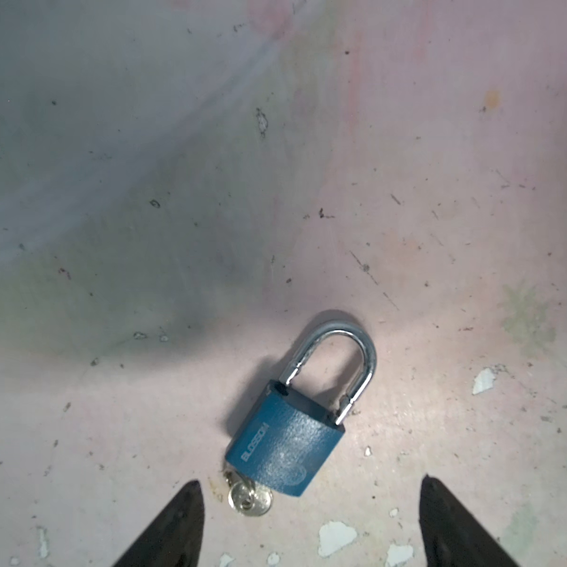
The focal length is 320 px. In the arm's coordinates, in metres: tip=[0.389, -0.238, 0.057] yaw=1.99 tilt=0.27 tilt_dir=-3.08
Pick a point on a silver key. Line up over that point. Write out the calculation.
Silver key: pixel (250, 499)
Where the gripper would land: (299, 429)
Error right in the picture ≈ -0.021 m
Error up in the picture ≈ -0.043 m
Picture right, in the arm's axes = (cos(yaw), sin(yaw)) = (cos(1.99), sin(1.99)) = (-0.407, 0.913)
Picture up, in the arm's axes = (-sin(yaw), cos(yaw)) = (-0.913, -0.407)
Move = error right × picture right + error up × picture up = -0.021 × (-0.407, 0.913) + (-0.043) × (-0.913, -0.407) = (0.048, -0.002) m
Target = tip + move = (0.389, -0.238) + (0.048, -0.002) = (0.437, -0.240) m
Length of the move = √(0.048² + (-0.002)²) = 0.048 m
Lined up already (within 0.02 m)? 0.048 ≥ 0.02, so no
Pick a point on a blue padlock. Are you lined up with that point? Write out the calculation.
Blue padlock: pixel (285, 452)
Where the gripper would land: (299, 429)
Error right in the picture ≈ -0.005 m
Error up in the picture ≈ -0.010 m
Picture right, in the arm's axes = (cos(yaw), sin(yaw)) = (cos(1.99), sin(1.99)) = (-0.407, 0.913)
Picture up, in the arm's axes = (-sin(yaw), cos(yaw)) = (-0.913, -0.407)
Move = error right × picture right + error up × picture up = -0.005 × (-0.407, 0.913) + (-0.010) × (-0.913, -0.407) = (0.011, 0.000) m
Target = tip + move = (0.389, -0.238) + (0.011, 0.000) = (0.400, -0.238) m
Length of the move = √(0.011² + 0.000²) = 0.011 m
Lined up (within 0.02 m)? 0.011 < 0.02, so yes
